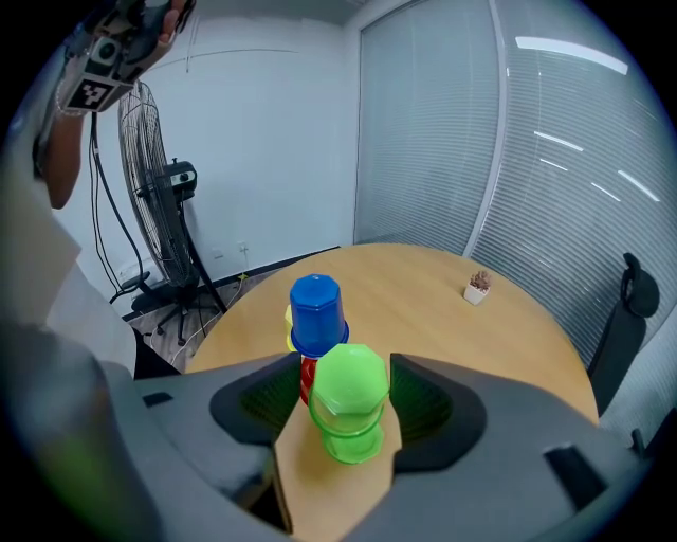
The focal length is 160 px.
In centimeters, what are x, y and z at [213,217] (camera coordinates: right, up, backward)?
(-115.2, 51.2, -117.2)

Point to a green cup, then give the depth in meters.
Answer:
(349, 395), 0.091 meters

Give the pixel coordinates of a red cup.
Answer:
(305, 376)

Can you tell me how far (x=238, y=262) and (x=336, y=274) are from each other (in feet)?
4.978

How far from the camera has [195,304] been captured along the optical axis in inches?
46.13

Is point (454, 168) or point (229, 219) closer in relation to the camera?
point (454, 168)

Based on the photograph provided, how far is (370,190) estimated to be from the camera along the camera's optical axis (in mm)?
1292

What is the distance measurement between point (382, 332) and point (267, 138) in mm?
1602

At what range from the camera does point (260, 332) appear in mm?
283

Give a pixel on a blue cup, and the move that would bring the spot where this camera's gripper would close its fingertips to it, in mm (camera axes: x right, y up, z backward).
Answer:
(318, 310), offset (-12, 21, -32)

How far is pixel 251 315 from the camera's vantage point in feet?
1.034

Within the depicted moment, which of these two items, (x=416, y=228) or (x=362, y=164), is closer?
(x=416, y=228)

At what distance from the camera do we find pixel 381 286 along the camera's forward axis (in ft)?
1.331

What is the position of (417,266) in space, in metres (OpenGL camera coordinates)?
(0.250, 0.026, -0.490)

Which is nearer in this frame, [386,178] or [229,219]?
[386,178]

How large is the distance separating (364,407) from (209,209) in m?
1.696

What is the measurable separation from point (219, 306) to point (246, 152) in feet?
3.995

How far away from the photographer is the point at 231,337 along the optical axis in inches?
10.56

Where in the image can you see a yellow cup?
(288, 329)

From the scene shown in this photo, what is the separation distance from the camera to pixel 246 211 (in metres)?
1.296

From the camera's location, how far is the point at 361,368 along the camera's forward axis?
0.102 metres

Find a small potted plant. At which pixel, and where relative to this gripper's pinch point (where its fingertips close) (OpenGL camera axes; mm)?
[478, 287], offset (357, 20, -223)
